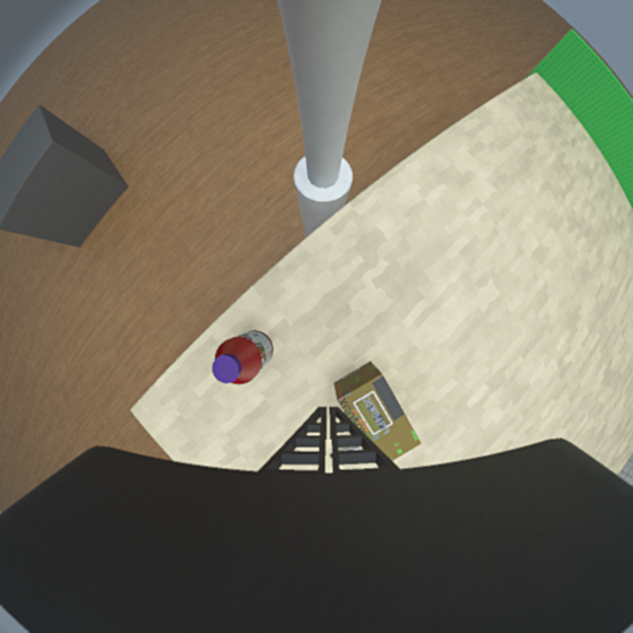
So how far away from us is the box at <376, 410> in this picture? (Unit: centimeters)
34.9
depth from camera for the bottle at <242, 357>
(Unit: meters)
0.307
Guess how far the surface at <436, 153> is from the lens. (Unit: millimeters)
418
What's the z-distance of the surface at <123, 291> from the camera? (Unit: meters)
1.195
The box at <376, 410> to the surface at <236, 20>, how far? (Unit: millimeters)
2291
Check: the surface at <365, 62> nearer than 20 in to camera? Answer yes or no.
no
